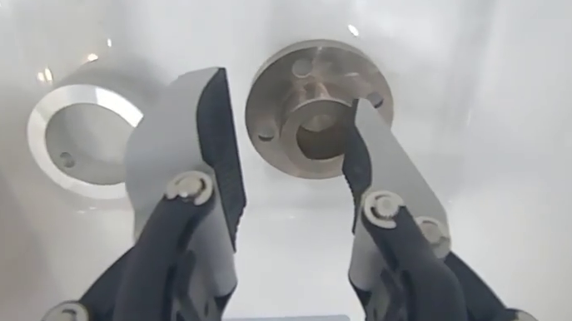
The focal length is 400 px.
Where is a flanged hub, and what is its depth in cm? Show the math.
Pixel: (312, 77)
Edges: (261, 157), (367, 57)
Size in the image = √((367 - 261)² + (157 - 57)²) = 146 px
Physical size ≈ 5.1 cm
Depth = focal length × physical size / size in the image = 400 × 5.1 / 146 = 14.0 cm
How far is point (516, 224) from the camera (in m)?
0.176
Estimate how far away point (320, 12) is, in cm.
13.8
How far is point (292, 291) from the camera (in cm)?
19.3
